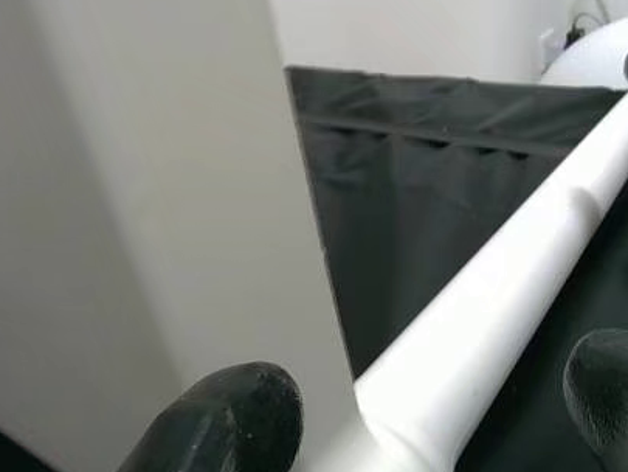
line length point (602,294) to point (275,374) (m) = 0.136
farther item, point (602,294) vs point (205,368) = point (602,294)
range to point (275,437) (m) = 0.089
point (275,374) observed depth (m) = 0.095
